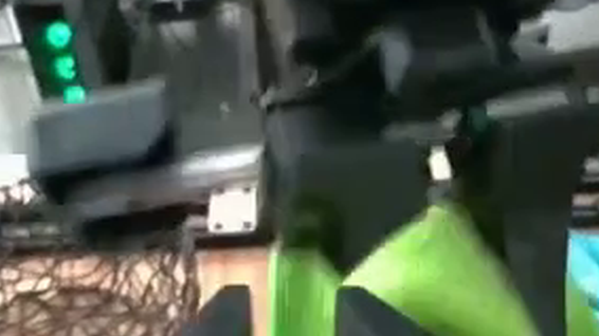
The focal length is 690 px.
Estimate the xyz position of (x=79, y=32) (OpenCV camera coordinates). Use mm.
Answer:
(-739, -453, 2264)

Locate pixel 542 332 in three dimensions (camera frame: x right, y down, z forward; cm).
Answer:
(5.2, 3.5, 14.9)

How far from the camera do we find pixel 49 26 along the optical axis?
231.7 centimetres

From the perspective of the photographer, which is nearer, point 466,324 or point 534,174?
point 466,324

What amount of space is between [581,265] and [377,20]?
0.570m

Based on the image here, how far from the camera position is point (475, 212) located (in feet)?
0.549

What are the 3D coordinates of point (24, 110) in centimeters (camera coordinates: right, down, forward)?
(-112.9, -23.5, 273.5)

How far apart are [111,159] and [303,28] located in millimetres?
53

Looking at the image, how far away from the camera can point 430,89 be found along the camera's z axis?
0.510 feet

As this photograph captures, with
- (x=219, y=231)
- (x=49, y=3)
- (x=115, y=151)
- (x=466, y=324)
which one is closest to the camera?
(x=466, y=324)

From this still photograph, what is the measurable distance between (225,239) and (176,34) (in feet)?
7.923

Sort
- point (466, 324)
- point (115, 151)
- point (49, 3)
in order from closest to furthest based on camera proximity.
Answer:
point (466, 324)
point (115, 151)
point (49, 3)

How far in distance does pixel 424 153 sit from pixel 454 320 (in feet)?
0.150

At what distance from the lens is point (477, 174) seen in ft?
0.538

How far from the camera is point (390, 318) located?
9.2 centimetres

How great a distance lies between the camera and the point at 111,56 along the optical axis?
248.6cm

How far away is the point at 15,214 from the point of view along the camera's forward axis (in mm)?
773

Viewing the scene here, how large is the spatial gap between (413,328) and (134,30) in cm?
292.7

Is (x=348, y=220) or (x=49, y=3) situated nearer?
(x=348, y=220)

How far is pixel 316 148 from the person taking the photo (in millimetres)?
147

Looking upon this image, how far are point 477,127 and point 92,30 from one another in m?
2.311

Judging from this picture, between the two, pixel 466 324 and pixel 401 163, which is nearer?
pixel 466 324

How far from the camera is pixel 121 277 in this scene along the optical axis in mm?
703
